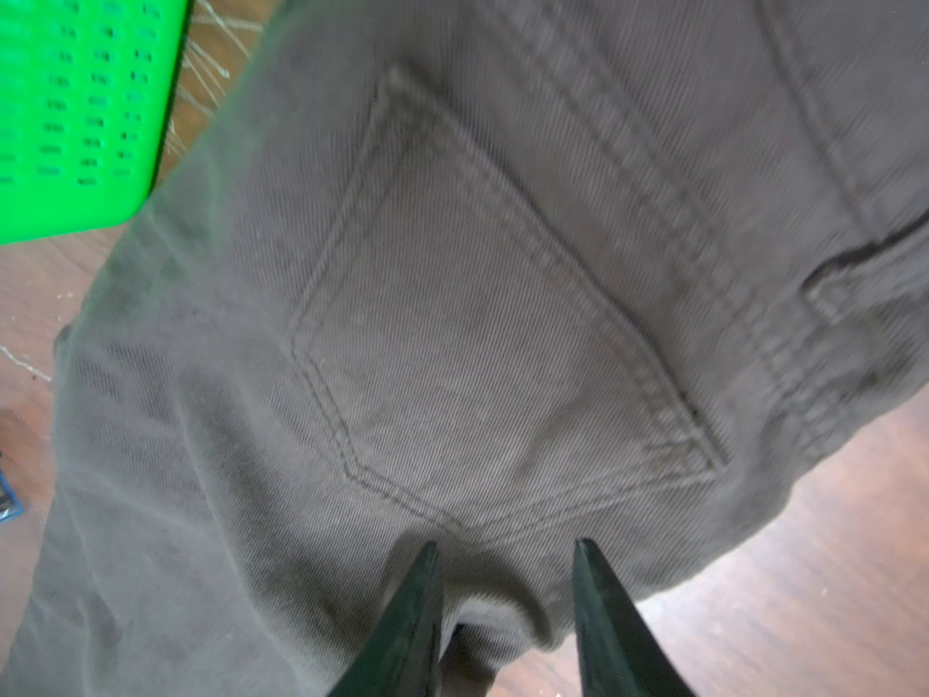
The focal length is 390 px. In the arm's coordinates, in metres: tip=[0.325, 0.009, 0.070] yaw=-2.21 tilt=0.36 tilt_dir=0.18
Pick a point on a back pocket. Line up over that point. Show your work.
Back pocket: at (497, 395)
Spot straight below the gripper: (557, 467)
Gap right in the image ≈ -0.021 m
Gap up in the image ≈ 0.024 m
Image right, in the arm's axes = (cos(yaw), sin(yaw)) = (cos(-2.21), sin(-2.21)) = (-0.597, -0.803)
Image up, in the arm's axes = (-sin(yaw), cos(yaw)) = (0.803, -0.597)
Move = gap right * image right + gap up * image up = -0.021 * (-0.597, -0.803) + 0.024 * (0.803, -0.597) = (0.032, 0.003) m
Target = tip + move = (0.325, 0.009) + (0.032, 0.003) = (0.357, 0.012) m
Length of the move = sqrt(0.032^2 + 0.003^2) = 0.032 m
Lined up before the move (within 0.02 m)? 0.032 >= 0.02, so no
